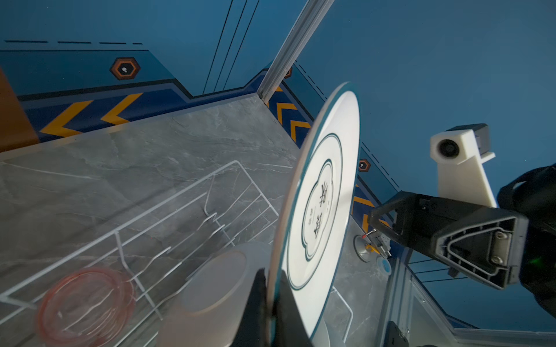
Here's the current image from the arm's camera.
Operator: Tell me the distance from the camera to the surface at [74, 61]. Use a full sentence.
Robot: The camera is separated from the surface at [74, 61] by 27.9 cm.
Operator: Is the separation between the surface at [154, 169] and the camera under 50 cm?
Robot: Yep.
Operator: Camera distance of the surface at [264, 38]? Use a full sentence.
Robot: The range from the camera to the surface at [264, 38] is 52.4 cm.
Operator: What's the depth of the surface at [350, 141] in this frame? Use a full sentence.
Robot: The distance from the camera to the surface at [350, 141] comes out to 16.0 cm.
